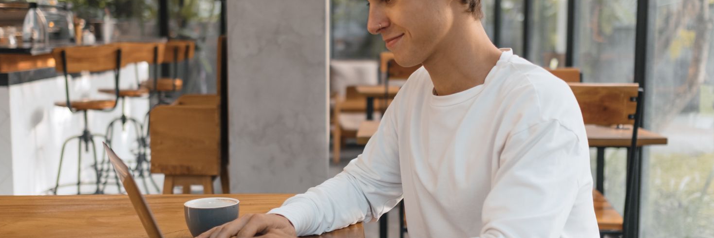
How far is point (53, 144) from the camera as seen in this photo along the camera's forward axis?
4.55 m

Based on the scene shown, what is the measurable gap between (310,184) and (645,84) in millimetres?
1467

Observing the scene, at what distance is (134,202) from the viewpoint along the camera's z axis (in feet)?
3.33

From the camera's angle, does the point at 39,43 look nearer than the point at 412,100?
No

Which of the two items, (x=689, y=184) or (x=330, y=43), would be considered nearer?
(x=689, y=184)

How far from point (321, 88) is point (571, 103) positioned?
1.85 metres

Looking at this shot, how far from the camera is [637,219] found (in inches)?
130

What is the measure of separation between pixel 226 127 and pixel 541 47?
3034 millimetres

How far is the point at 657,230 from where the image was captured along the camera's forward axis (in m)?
3.12

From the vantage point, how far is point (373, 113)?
704cm

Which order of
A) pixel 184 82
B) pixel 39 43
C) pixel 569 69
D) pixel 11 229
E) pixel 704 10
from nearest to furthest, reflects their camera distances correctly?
pixel 11 229
pixel 704 10
pixel 569 69
pixel 39 43
pixel 184 82

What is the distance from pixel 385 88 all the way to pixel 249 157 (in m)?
2.69

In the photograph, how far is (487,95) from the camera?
3.74 feet

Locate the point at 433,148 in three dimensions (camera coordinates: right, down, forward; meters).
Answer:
(0.12, 0.05, 1.22)

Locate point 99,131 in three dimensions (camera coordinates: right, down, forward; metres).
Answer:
(-1.94, 0.10, 5.85)

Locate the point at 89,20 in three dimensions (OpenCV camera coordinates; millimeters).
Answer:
(-2613, -962, 7595)

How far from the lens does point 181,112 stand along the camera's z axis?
9.85 feet

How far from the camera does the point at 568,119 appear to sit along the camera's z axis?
102 cm

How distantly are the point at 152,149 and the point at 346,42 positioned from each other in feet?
17.9

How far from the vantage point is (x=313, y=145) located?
2905 mm

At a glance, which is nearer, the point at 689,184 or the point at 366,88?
the point at 689,184

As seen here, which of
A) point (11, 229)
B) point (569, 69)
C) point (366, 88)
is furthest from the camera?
point (366, 88)

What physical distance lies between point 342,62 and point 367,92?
2734 millimetres
